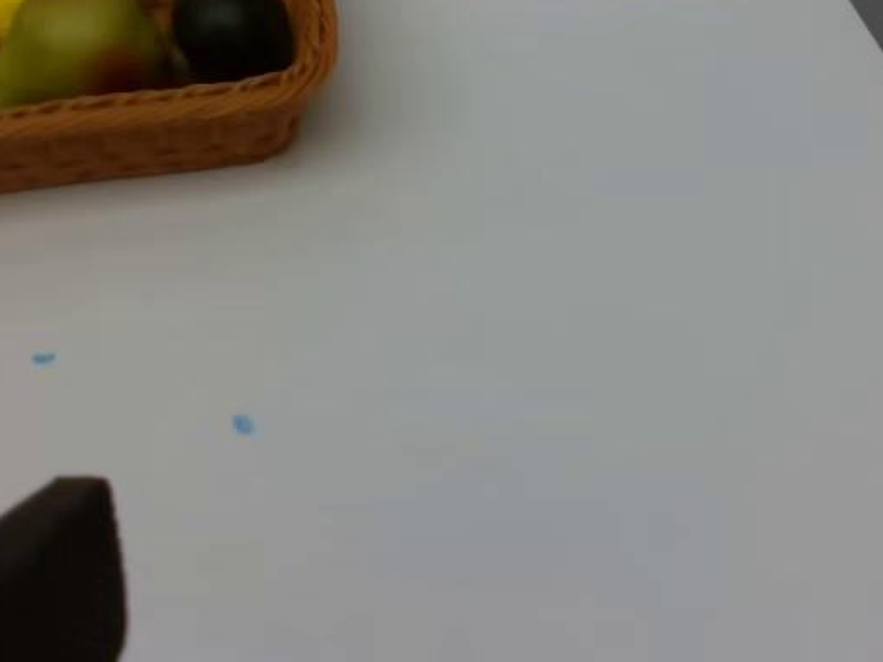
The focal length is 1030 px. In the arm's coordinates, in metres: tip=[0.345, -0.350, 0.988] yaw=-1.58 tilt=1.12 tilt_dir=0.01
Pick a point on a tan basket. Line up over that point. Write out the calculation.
Tan basket: at (158, 129)
Going straight down, the gripper lands: below the picture
Error right in the picture ≈ -0.171 m
Error up in the picture ≈ 0.329 m
Picture right, in the arm's axes = (cos(yaw), sin(yaw)) = (cos(-1.58), sin(-1.58)) = (-0.009, -1.000)
Picture up, in the arm's axes = (-sin(yaw), cos(yaw)) = (1.000, -0.009)
Move = error right · picture right + error up · picture up = -0.171 · (-0.009, -1.000) + 0.329 · (1.000, -0.009) = (0.331, 0.168) m
New position = tip + move = (0.345, -0.350) + (0.331, 0.168) = (0.676, -0.182) m
Distance to move = √(0.331² + 0.168²) = 0.371 m
Lined up already (within 0.02 m)? 0.371 ≥ 0.02, so no
